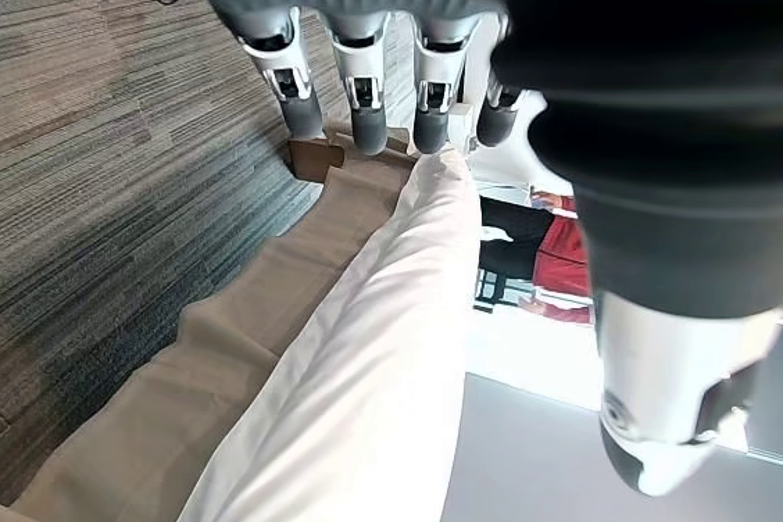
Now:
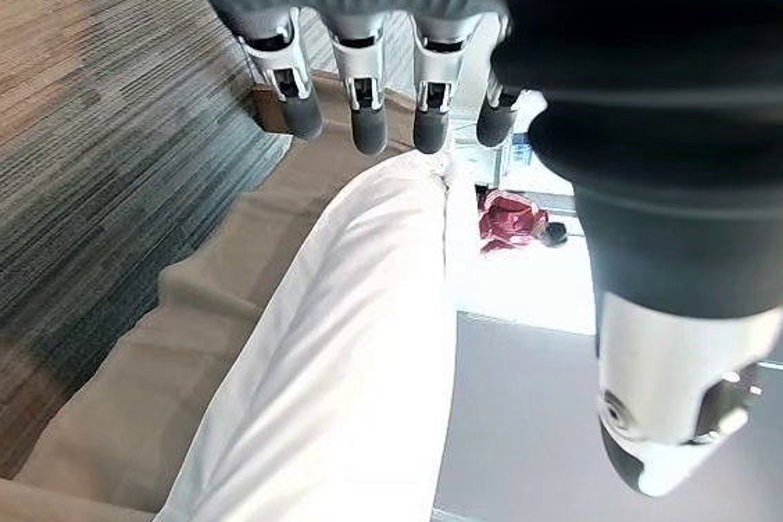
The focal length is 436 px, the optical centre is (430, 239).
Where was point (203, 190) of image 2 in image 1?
[231, 229]
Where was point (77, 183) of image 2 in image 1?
[116, 215]
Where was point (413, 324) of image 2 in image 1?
[422, 384]
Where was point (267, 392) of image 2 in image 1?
[273, 443]
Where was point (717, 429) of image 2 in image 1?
on the gripper
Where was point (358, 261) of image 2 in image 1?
[375, 316]
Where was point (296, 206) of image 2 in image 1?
[320, 255]
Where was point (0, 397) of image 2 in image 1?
[6, 416]
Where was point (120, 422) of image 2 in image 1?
[123, 460]
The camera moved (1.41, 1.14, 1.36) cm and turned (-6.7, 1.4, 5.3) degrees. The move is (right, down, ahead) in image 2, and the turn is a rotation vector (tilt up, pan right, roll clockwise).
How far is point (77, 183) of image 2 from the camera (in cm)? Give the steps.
In image 1: (116, 215)
Lens distortion: small
Without the rotation = (116, 215) rotated by (6.7, -1.4, -5.3) degrees = (93, 193)
Shift in x = 93 - 77 = 16 px
Pixels from centre = 93 - 430 = -337 px
Depth = (focal length * move right - pixels from centre * move ahead) / shift = (436 * 1.41 - (-337) * 1.36) / 16 = (614.76 - (-458.32)) / 16 = 1073.08 / 16 = 67.1 cm
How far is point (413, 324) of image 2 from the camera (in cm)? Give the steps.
In image 1: (422, 384)
Lens distortion: small
Without the rotation = (422, 384) rotated by (6.7, -1.4, -5.3) degrees = (422, 330)
Shift in x = 422 - 413 = 9 px, too small to triangulate
Depth: about 61.1 cm
